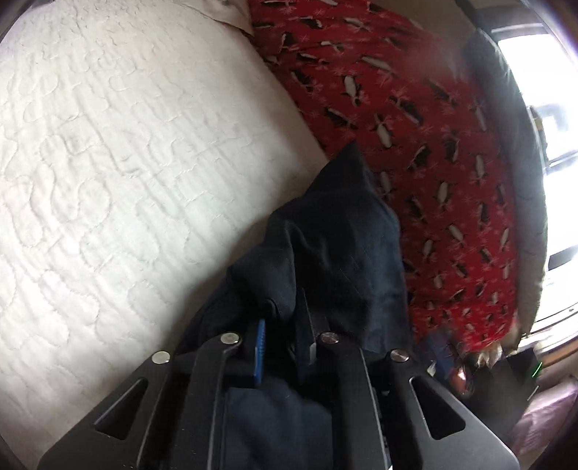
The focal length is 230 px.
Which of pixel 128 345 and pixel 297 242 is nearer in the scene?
pixel 128 345

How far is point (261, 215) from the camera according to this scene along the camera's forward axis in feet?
0.58

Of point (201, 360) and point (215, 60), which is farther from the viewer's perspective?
point (215, 60)

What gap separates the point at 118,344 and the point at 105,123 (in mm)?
125

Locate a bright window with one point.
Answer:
(547, 88)

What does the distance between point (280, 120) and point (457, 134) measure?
0.25 meters

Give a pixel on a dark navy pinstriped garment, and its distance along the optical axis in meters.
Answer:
[345,246], 0.145 meters

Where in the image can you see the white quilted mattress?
(125, 161)

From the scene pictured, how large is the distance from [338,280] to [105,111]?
0.608 feet

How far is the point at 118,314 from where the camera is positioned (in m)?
0.08

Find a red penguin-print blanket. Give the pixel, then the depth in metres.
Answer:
(418, 124), 0.254 metres

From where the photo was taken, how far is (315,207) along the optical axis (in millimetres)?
161

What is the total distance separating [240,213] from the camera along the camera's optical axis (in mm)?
159

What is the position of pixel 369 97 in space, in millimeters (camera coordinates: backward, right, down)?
(-267, 117, -196)

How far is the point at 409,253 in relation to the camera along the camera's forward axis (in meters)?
0.36

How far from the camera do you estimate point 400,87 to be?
0.24 m

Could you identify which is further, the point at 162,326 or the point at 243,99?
the point at 243,99

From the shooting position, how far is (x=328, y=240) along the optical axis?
0.15 meters

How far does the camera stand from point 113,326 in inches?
3.01

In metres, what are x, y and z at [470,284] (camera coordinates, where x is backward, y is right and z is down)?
(-0.321, 0.349, 0.092)

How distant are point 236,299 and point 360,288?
7.9 centimetres
